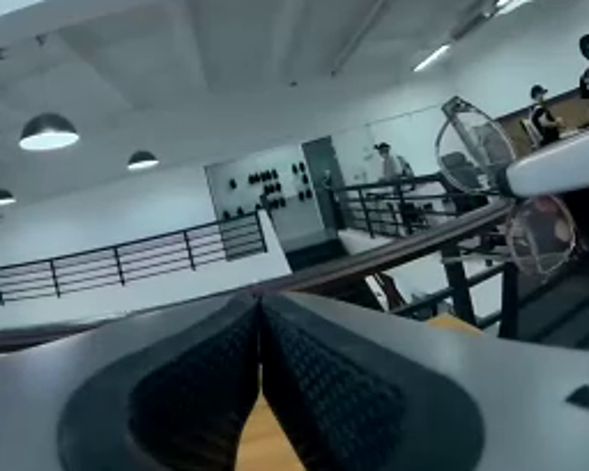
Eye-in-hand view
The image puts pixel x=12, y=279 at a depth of 639 cm.
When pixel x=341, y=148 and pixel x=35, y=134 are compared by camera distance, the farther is pixel x=341, y=148.
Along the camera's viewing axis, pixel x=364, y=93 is 741 cm out.
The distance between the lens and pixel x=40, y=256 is 639 cm.
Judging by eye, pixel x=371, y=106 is 747 cm from the camera.
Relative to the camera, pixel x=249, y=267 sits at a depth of 720 cm.
